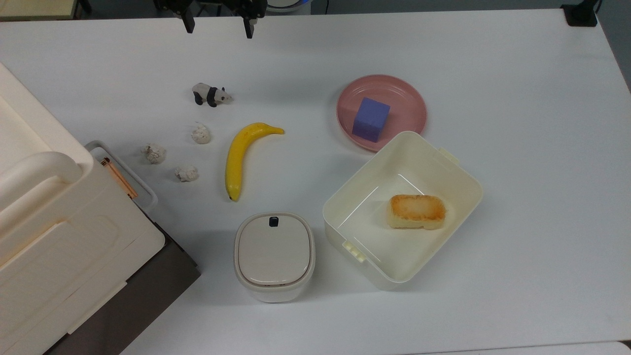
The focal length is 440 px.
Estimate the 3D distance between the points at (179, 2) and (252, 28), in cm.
10.8
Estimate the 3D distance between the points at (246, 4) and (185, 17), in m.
0.093
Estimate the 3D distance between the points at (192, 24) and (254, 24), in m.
0.100
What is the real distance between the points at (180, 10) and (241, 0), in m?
0.091
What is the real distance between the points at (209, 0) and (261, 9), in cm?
7.1
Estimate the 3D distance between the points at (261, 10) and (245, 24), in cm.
3.8
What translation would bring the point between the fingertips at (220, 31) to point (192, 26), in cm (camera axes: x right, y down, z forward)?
-4.2, -0.6, -0.3
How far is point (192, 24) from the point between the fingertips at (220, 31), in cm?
4.3
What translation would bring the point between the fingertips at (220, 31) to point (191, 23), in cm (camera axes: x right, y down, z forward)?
-4.2, -0.8, -1.0
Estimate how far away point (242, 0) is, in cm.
61.5
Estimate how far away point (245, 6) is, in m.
0.626
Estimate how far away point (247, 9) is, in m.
0.619
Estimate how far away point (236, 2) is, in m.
0.602
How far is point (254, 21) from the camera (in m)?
0.641
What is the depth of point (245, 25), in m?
0.635
